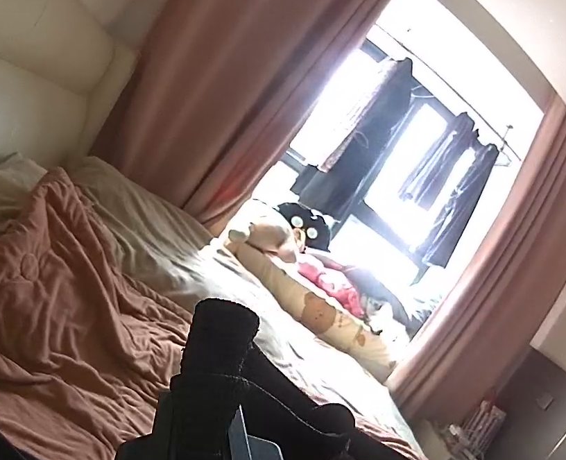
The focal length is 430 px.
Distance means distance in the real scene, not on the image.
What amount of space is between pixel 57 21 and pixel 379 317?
1.98 metres

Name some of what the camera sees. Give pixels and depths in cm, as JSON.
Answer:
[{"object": "brown duvet", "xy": [26, 338], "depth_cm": 55.7}]

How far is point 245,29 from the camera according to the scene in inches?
65.38

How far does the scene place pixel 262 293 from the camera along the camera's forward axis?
163.5 cm

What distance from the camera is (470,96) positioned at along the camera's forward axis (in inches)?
97.00

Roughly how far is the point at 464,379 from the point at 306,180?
140.4 cm

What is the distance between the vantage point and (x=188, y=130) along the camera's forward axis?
1.72 meters

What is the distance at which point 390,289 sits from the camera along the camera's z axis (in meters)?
2.33

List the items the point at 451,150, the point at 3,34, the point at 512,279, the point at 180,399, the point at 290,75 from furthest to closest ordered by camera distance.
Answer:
the point at 451,150, the point at 512,279, the point at 290,75, the point at 3,34, the point at 180,399

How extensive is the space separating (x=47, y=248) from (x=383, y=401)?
1.57 meters

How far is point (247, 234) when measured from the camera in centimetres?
188.0

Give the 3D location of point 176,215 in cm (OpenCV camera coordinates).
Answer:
(-40.7, -5.9, 160.7)

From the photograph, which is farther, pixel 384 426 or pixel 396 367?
pixel 396 367

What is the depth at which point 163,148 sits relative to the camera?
5.595 feet

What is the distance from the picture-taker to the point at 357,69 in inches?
91.81

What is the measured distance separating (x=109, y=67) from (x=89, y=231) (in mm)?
991

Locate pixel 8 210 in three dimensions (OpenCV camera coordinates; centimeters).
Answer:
(-48.7, -5.0, 65.3)

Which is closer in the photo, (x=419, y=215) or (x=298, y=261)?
(x=298, y=261)
